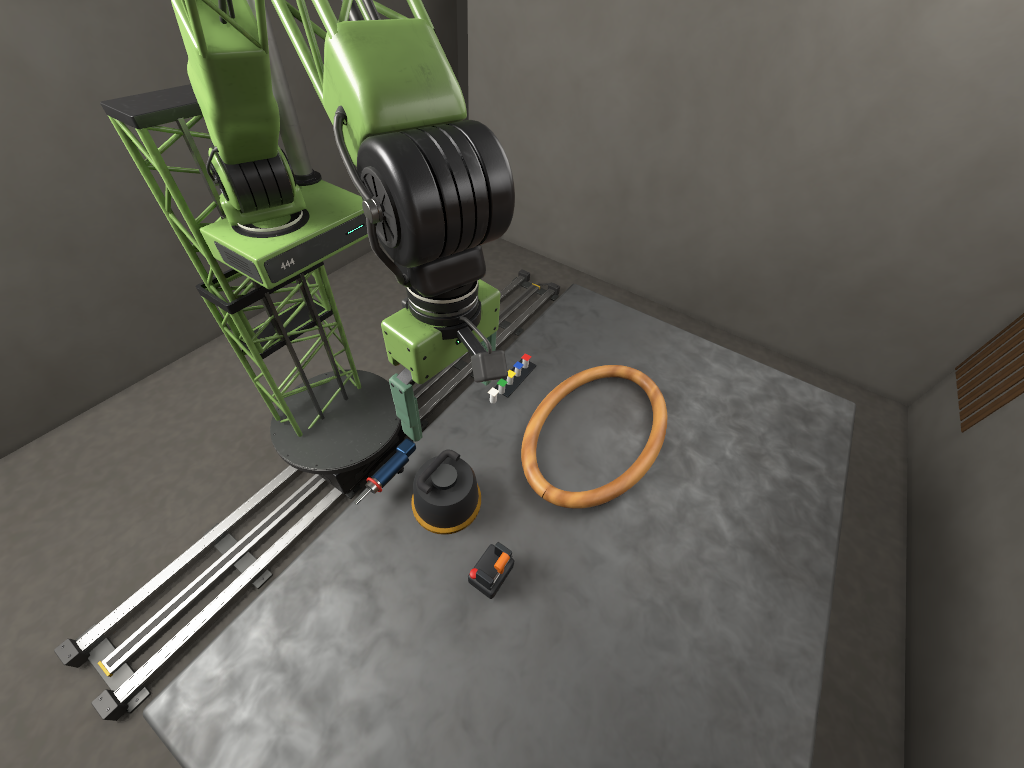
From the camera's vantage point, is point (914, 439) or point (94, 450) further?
point (914, 439)

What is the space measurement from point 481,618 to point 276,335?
1.028m

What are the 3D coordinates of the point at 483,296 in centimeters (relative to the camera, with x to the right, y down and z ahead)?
(-2.7, -8.4, 40.0)

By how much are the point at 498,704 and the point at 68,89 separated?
224.3 cm

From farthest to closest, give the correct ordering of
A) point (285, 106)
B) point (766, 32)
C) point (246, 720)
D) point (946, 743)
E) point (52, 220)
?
point (766, 32) > point (52, 220) > point (946, 743) > point (285, 106) > point (246, 720)

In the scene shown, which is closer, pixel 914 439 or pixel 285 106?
pixel 285 106

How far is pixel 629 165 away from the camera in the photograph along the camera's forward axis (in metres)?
2.297

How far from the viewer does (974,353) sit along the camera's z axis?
194.6cm

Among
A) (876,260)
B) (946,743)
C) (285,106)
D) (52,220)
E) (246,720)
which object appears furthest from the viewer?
(876,260)

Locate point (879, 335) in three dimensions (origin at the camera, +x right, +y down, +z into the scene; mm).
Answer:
(1862, -246, 2124)

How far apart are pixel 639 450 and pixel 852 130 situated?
5.776 ft

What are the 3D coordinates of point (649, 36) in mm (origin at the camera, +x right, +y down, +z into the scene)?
(627, -1583, 1911)

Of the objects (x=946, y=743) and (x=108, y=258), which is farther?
(x=108, y=258)

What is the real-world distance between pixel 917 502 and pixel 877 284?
1003 mm

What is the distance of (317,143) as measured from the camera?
222.4 cm

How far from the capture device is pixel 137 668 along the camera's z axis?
1.297m

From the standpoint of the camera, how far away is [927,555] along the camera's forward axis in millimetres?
1599

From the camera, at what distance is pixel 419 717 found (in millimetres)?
682

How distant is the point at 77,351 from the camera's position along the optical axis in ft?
5.794

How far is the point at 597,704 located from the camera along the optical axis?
2.326 feet

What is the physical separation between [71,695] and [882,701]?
2.523 m

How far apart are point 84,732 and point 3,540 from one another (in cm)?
81.6

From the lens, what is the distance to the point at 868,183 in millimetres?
1800
